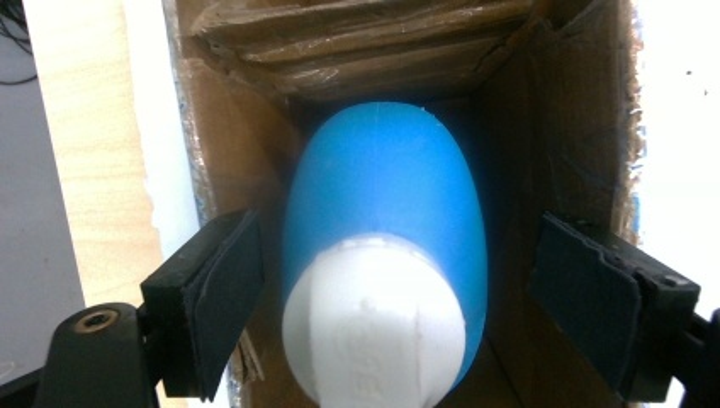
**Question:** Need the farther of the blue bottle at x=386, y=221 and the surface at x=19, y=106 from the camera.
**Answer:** the surface at x=19, y=106

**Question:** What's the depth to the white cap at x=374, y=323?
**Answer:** 5.5 centimeters

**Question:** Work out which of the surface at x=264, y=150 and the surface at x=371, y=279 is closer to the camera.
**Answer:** the surface at x=371, y=279

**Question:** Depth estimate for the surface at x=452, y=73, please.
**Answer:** 16.4 centimeters

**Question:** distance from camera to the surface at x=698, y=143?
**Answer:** 23.8 centimeters

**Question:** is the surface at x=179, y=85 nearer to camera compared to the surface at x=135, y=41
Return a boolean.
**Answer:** true

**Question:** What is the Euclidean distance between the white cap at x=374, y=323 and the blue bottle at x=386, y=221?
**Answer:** 2.1 centimeters

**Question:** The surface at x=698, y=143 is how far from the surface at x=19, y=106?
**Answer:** 133.8 centimeters

